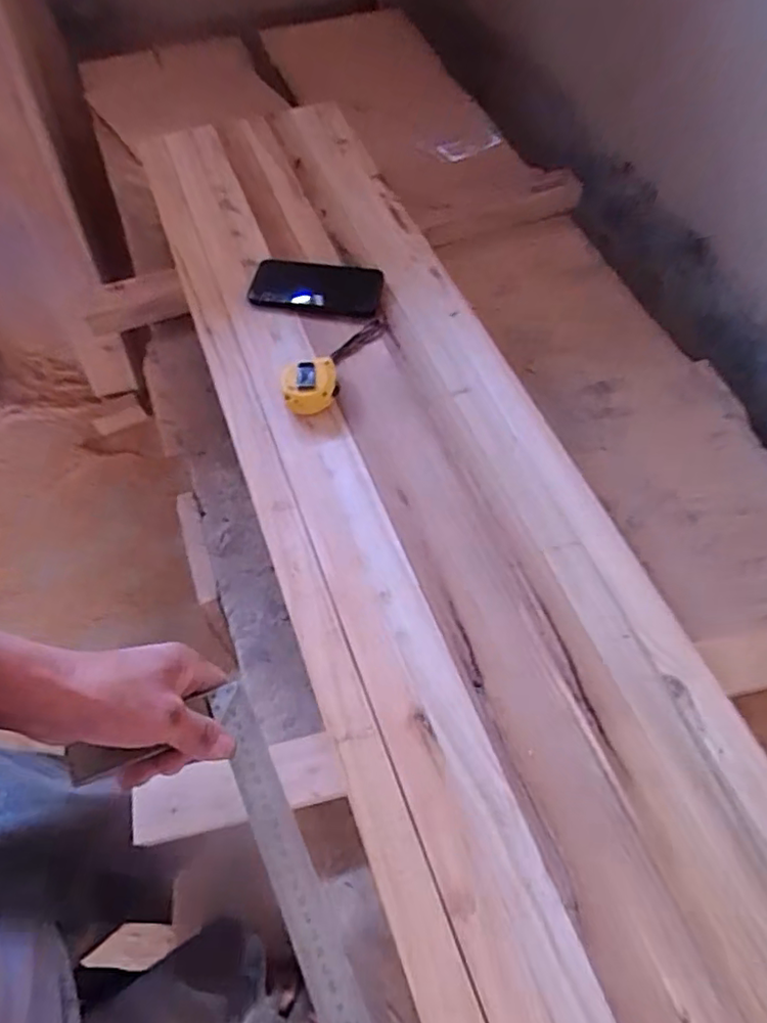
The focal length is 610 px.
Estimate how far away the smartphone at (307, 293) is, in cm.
76.5
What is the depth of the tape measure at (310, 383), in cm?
64.7
